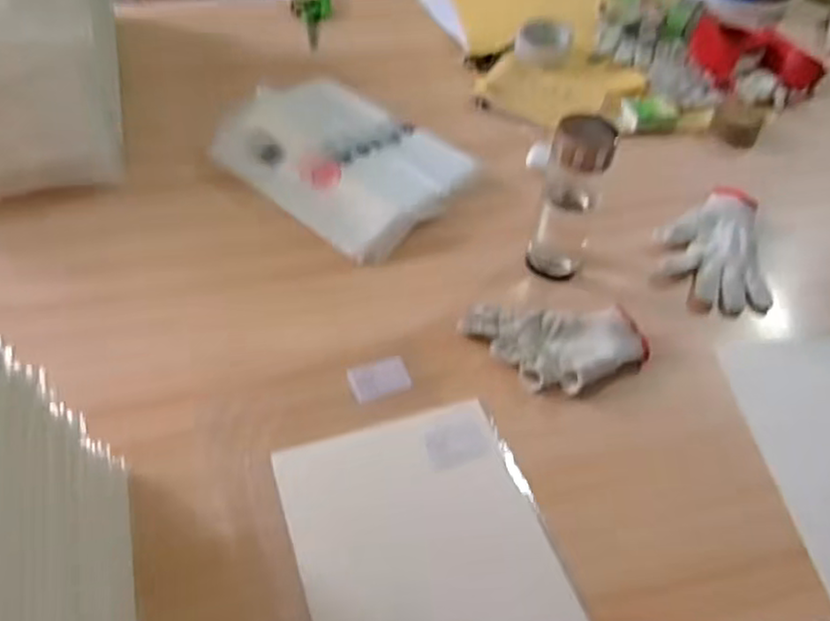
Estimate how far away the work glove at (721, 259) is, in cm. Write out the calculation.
Edges: (727, 187), (727, 315)
True size ~ 15.4 cm
Size in pixels = 315 - 187 = 128 px
Focal length ~ 680 px
Distance = focal length * true size / size in pixels = 680 * 15.4 / 128 = 81.8 cm
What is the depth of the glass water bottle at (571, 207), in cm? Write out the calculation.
Edges: (592, 113), (541, 275)
True size ~ 18.4 cm
Size in pixels = sqrt((592 - 541)**2 + (275 - 113)**2) = 170 px
Distance = focal length * true size / size in pixels = 680 * 18.4 / 170 = 73.6 cm
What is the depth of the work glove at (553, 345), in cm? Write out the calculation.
Edges: (461, 333), (643, 334)
True size ~ 18.7 cm
Size in pixels = sqrt((643 - 461)**2 + (334 - 333)**2) = 182 px
Distance = focal length * true size / size in pixels = 680 * 18.7 / 182 = 69.9 cm
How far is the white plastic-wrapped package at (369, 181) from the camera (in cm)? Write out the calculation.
Edges: (259, 86), (438, 214)
True size ~ 28.5 cm
Size in pixels = sqrt((438 - 259)**2 + (214 - 86)**2) = 220 px
Distance = focal length * true size / size in pixels = 680 * 28.5 / 220 = 88.1 cm
